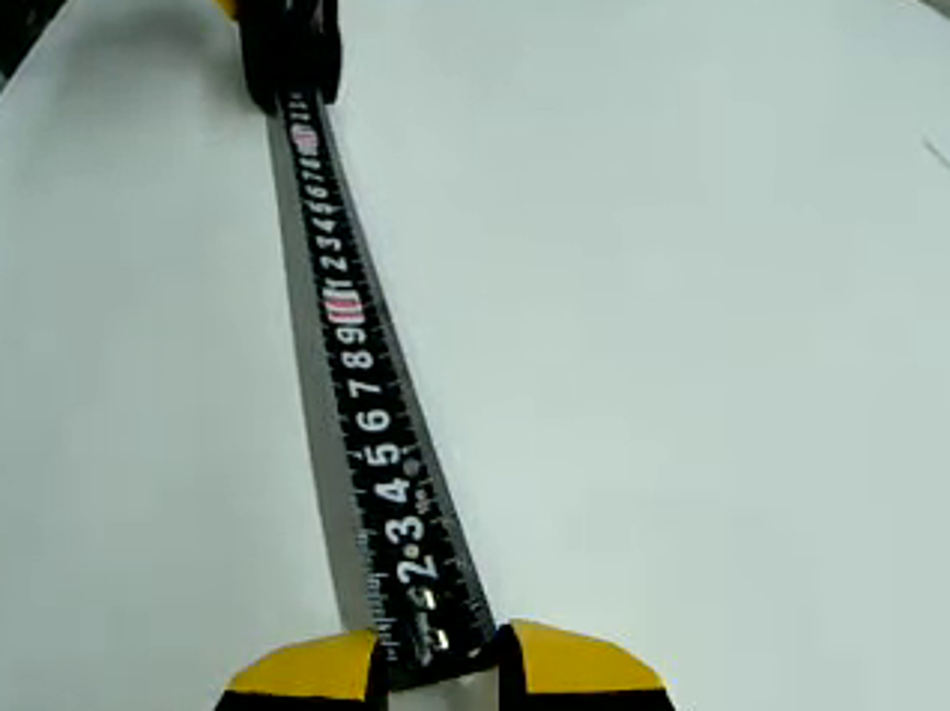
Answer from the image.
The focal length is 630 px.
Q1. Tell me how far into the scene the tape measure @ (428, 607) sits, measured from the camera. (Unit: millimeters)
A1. 118 mm

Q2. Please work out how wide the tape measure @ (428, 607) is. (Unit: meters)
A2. 0.027 m

